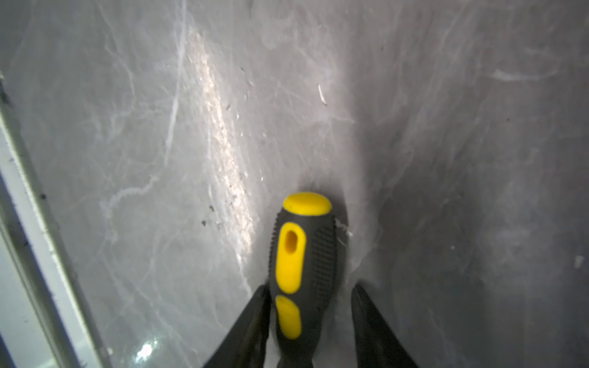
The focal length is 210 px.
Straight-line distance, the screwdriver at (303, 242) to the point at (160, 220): seven centimetres.
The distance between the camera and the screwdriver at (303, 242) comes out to seven centimetres.
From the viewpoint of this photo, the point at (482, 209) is nine centimetres away.
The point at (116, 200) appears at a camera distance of nine centimetres.
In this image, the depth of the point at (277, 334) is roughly eight centimetres.
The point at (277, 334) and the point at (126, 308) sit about seven centimetres from each other.
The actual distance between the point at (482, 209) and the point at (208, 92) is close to thirteen centimetres.
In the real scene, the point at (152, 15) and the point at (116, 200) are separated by seven centimetres, point to point.
